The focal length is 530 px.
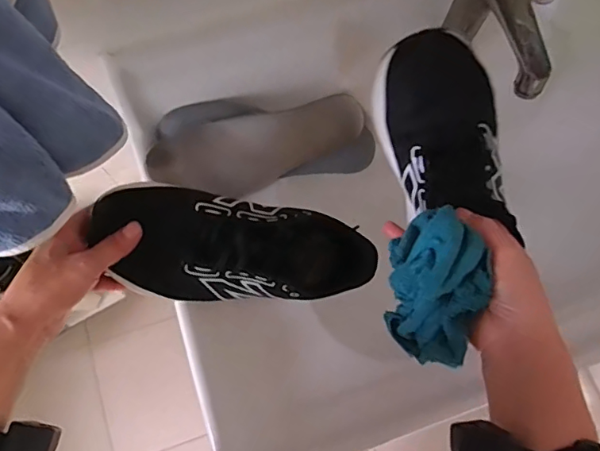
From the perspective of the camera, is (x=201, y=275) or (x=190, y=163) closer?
(x=201, y=275)

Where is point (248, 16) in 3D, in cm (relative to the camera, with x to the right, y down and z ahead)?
(-6.0, -24.2, 60.8)

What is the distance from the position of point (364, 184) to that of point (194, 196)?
0.244 m

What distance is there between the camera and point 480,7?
575mm

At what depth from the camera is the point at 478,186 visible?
0.435m

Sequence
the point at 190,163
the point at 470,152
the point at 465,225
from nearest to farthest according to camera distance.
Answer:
the point at 465,225 → the point at 470,152 → the point at 190,163

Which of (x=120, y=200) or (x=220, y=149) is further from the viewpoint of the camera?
(x=220, y=149)

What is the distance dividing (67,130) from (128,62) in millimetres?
326

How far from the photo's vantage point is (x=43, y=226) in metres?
0.303

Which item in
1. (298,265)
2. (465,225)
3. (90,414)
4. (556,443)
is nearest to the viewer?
(556,443)

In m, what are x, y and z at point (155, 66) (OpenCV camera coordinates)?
(-0.166, -0.182, 0.601)

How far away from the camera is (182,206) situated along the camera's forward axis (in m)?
0.461

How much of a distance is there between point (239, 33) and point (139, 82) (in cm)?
12.8

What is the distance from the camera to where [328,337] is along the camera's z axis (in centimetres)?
55.3

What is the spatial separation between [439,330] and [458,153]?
14.6 cm

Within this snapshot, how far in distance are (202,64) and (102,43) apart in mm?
110

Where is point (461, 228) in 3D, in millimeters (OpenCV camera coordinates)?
(118, 2, 383)

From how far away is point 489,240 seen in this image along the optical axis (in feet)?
1.235

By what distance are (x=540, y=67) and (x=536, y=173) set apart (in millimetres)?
342

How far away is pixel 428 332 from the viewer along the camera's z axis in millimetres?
389

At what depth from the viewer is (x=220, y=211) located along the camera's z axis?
46.6 cm

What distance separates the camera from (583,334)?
0.559 meters
